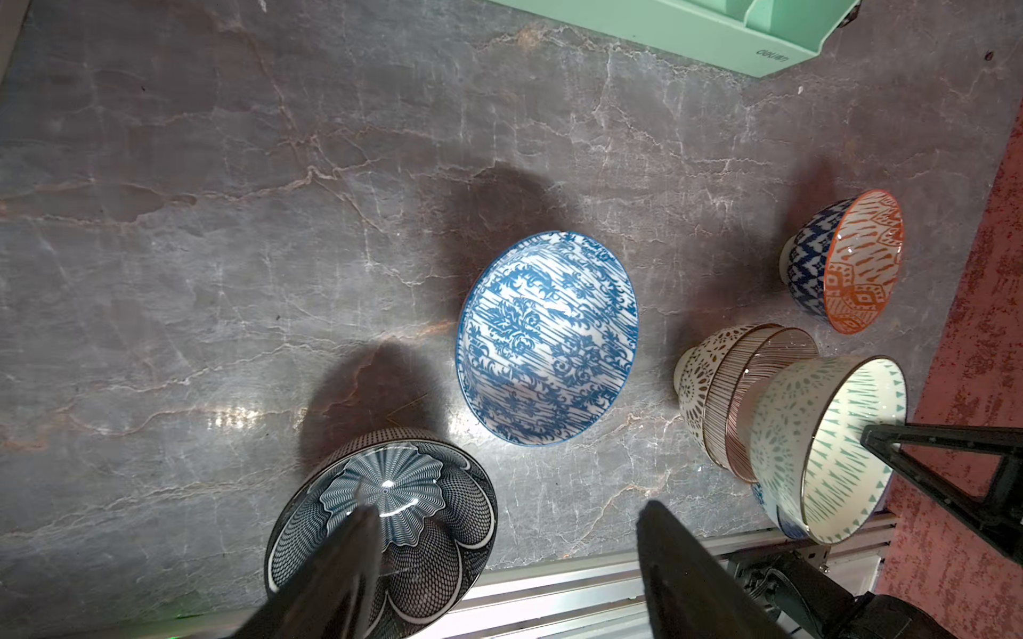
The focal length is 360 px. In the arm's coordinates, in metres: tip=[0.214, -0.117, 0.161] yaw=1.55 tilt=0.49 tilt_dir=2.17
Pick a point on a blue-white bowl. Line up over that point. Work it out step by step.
Blue-white bowl: pixel (549, 329)
Spot straight below the gripper: (415, 357)
Error right in the picture ≈ 0.091 m
Error up in the picture ≈ 0.012 m
Picture right, in the arm's axes = (cos(yaw), sin(yaw)) = (cos(1.55), sin(1.55)) = (0.021, 1.000)
Picture up, in the arm's axes = (-sin(yaw), cos(yaw)) = (-1.000, 0.021)
Move = error right × picture right + error up × picture up = 0.091 × (0.021, 1.000) + 0.012 × (-1.000, 0.021) = (-0.010, 0.091) m
Target = tip + move = (0.214, -0.117) + (-0.010, 0.091) = (0.204, -0.026) m
Distance to move = √((-0.010)² + 0.091²) = 0.092 m
Lined up before the move (within 0.02 m)? 0.092 ≥ 0.02, so no
